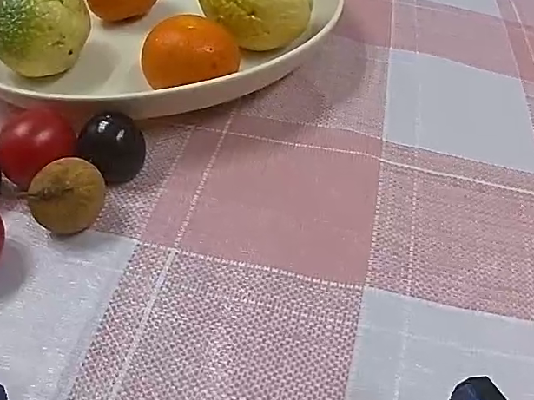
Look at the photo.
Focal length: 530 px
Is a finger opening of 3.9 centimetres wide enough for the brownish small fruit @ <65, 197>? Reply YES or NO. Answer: YES.
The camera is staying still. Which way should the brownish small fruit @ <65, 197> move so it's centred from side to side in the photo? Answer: Right.
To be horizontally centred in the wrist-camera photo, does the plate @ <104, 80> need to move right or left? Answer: Right.
